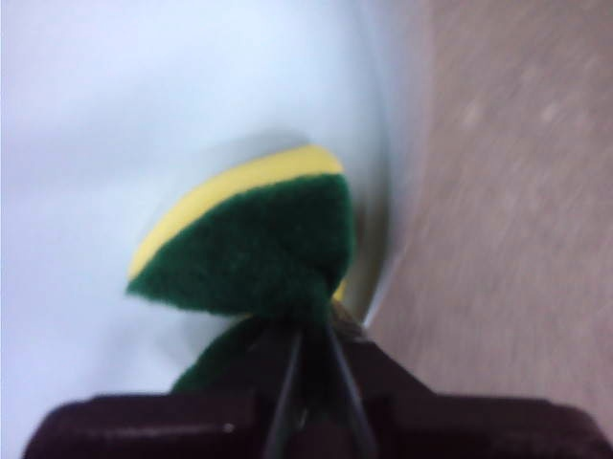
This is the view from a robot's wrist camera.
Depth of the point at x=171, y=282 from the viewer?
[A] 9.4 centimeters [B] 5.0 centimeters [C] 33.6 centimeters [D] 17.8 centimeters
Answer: D
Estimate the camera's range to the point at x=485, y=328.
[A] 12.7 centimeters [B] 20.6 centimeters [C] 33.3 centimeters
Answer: C
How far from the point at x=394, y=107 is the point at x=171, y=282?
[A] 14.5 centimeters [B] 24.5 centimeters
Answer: B
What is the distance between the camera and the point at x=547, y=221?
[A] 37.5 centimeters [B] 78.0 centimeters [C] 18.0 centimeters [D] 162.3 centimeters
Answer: A
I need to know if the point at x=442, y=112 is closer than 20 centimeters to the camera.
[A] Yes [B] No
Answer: B
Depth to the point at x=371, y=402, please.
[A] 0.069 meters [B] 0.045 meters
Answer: A
